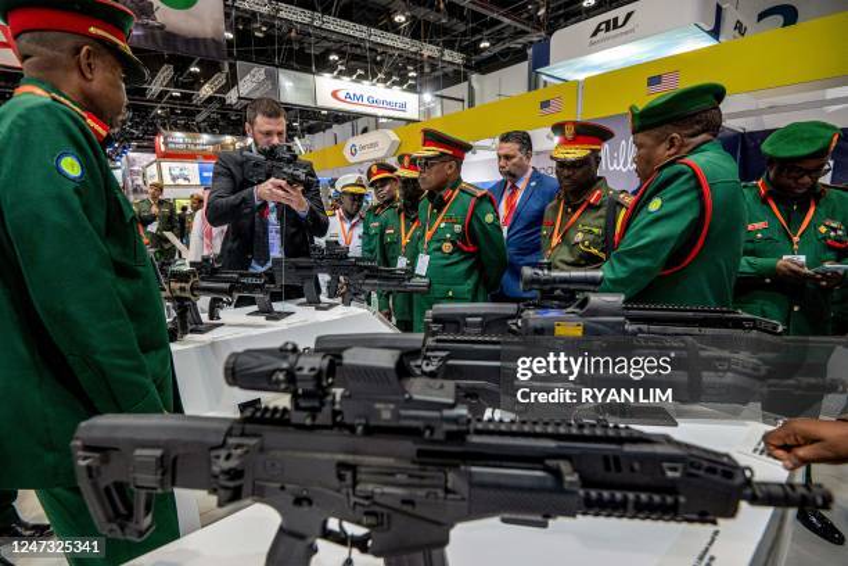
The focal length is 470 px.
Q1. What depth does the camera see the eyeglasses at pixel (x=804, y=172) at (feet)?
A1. 4.6

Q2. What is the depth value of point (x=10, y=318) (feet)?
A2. 2.4

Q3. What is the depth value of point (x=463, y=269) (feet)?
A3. 5.6

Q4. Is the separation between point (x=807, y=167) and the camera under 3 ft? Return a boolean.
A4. false

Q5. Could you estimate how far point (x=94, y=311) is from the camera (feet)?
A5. 2.4

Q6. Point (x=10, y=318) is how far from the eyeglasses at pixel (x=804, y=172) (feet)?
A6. 6.4

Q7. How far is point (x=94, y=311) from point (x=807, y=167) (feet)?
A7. 5.9

